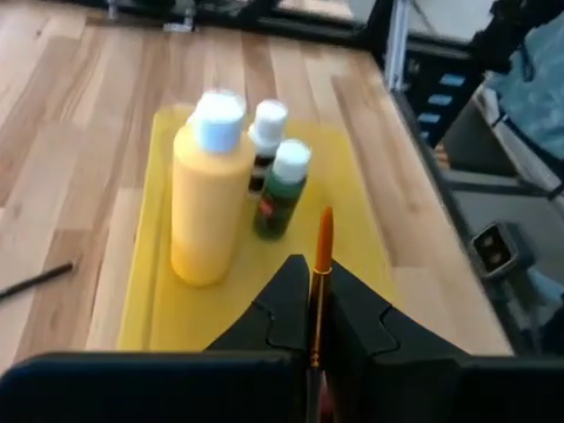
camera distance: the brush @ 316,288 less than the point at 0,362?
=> yes
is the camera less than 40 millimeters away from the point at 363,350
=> no
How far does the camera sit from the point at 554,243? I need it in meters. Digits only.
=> 1.782
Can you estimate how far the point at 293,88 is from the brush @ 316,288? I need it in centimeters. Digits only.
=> 49.3
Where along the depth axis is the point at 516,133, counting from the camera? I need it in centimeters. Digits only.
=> 225.2
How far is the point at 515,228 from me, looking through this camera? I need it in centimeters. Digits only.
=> 37.9
